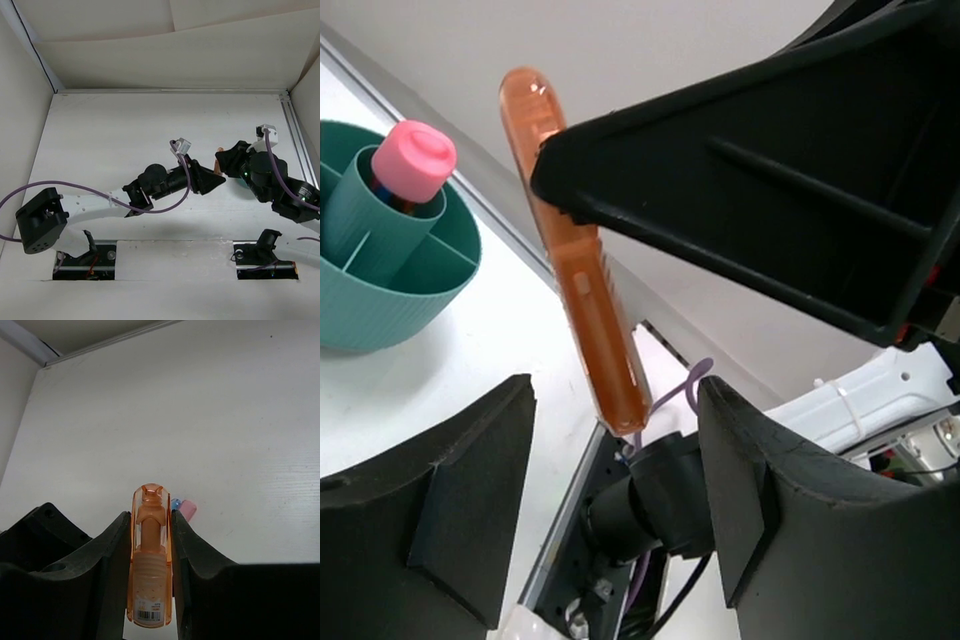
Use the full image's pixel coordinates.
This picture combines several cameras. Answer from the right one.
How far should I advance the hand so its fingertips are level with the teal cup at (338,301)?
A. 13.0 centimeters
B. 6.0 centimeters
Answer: A. 13.0 centimeters
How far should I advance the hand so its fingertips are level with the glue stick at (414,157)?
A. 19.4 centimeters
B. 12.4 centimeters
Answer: A. 19.4 centimeters
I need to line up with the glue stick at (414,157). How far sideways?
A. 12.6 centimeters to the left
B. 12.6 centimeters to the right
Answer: A. 12.6 centimeters to the left
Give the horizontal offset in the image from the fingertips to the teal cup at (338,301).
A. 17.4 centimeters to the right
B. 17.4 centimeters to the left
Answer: B. 17.4 centimeters to the left
